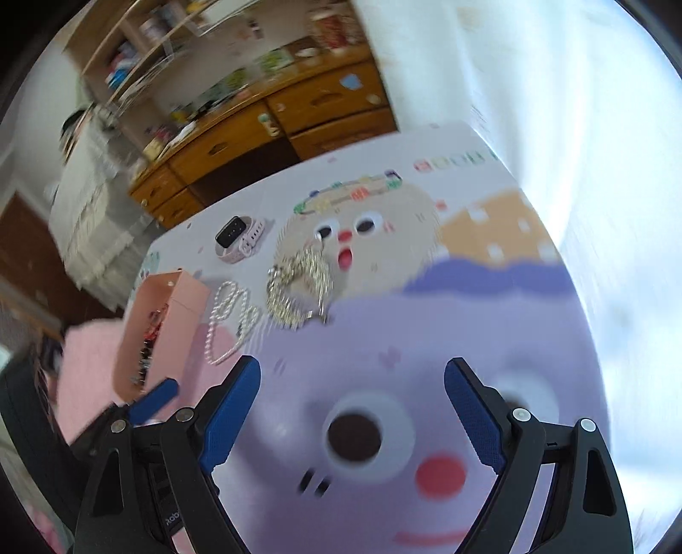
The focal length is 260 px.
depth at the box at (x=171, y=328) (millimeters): 237
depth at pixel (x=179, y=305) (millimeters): 248
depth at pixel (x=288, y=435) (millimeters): 180
